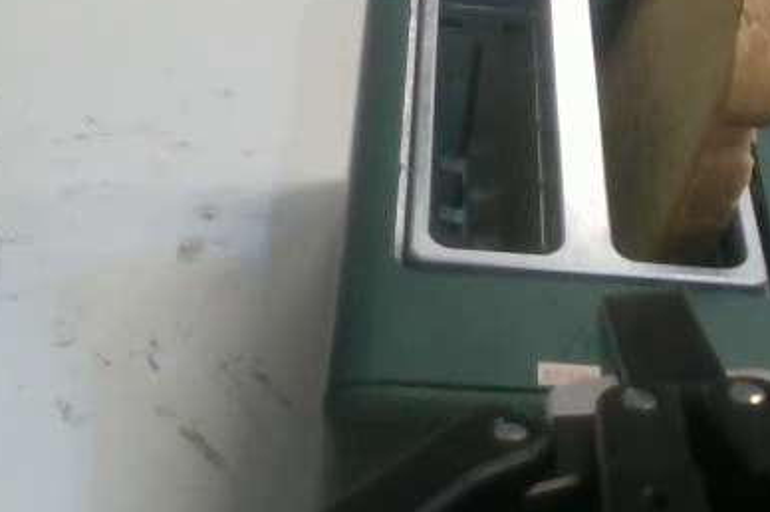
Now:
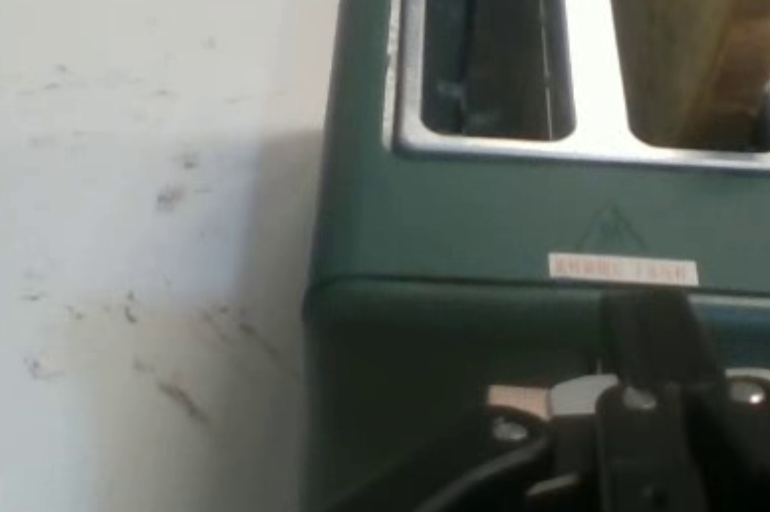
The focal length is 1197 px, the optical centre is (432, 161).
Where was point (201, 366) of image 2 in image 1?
[218, 412]
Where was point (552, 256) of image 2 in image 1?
[541, 366]
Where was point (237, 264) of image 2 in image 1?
[251, 314]
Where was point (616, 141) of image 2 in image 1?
[599, 256]
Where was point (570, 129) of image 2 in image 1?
[560, 243]
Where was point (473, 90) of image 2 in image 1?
[474, 165]
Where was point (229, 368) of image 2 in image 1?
[243, 414]
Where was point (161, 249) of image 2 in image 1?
[182, 298]
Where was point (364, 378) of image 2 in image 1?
[374, 465]
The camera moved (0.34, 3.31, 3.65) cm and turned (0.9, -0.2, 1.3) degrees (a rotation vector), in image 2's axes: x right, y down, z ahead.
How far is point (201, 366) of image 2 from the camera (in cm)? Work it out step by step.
Match in image 1: (218, 412)
Lens distortion: small
Corrected for the turn = (218, 412) rotated by (-0.9, 0.2, -1.3) degrees = (228, 436)
Parallax in y = 436 - 366 = 70 px
Pixels from centre = 436 - 161 = 275 px
Depth = (focal length × move down - pixels from centre × move ahead) / parallax = (1197 × 3.31 - 275 × 3.65) / 70 = (3962.07 - 1003.75) / 70 = 2958.32 / 70 = 42.3 cm
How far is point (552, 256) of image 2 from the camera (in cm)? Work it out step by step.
Match in image 1: (541, 366)
Lens distortion: small
Corrected for the turn = (541, 366) rotated by (-0.9, 0.2, -1.3) degrees = (550, 383)
Parallax in y = 383 - 256 = 127 px
Pixels from centre = 383 - 161 = 222 px
Depth = (focal length × move down - pixels from centre × move ahead) / parallax = (1197 × 3.31 - 222 × 3.65) / 127 = (3962.07 - 810.3) / 127 = 3151.77 / 127 = 24.8 cm
